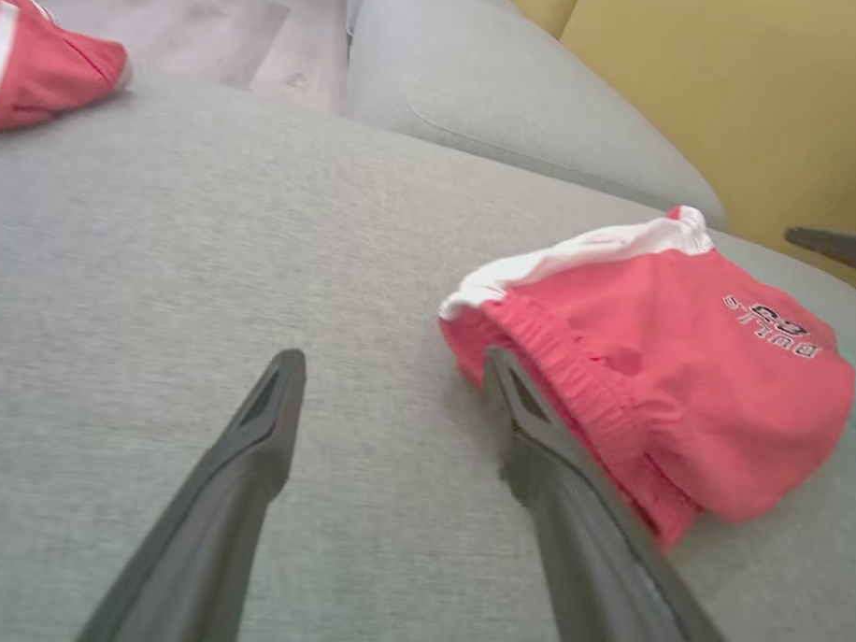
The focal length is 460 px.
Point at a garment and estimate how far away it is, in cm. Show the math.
Location: (692, 374)
Edge pixels: (535, 252), (798, 484)
Apparent size = sqrt((798 - 535)**2 + (484 - 252)**2) = 351 px
Actual size ~ 15.3 cm
Depth = focal length * actual size / apparent size = 460 * 15.3 / 351 = 20.1 cm
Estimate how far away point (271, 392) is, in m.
0.090
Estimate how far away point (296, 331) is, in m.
0.190
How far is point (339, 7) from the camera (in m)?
2.202
